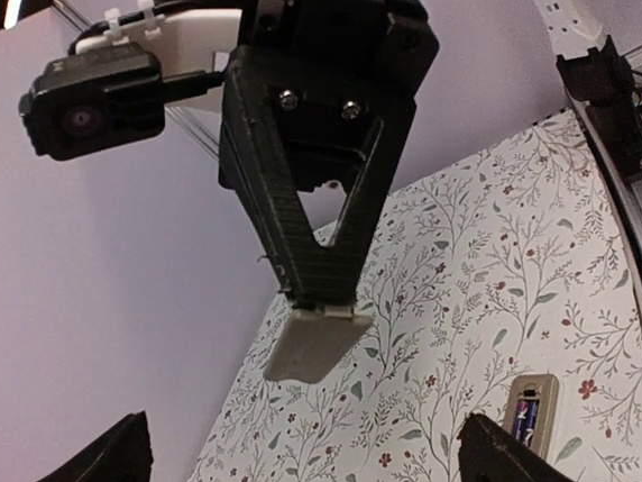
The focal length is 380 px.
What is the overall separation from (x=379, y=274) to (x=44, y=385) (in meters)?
0.61

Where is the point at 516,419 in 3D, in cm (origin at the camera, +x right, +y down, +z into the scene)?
(17.6, 15.7, 28.6)

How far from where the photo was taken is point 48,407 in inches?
19.21

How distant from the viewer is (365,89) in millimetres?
122

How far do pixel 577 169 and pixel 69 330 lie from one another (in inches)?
33.45

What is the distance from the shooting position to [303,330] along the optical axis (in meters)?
0.10

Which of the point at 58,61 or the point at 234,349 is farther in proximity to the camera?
the point at 234,349

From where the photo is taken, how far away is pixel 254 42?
0.383 feet

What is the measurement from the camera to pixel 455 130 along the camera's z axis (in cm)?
71.6

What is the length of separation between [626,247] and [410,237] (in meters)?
0.37

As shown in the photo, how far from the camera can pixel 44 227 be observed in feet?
1.91

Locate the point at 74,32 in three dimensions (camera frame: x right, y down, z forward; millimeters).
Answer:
(-617, -534, 731)

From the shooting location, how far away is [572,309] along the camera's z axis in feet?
1.10

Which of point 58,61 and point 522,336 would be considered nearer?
point 58,61

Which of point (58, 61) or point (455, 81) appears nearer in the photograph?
point (58, 61)

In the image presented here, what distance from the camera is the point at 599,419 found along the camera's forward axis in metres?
0.24

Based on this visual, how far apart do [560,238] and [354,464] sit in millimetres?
366
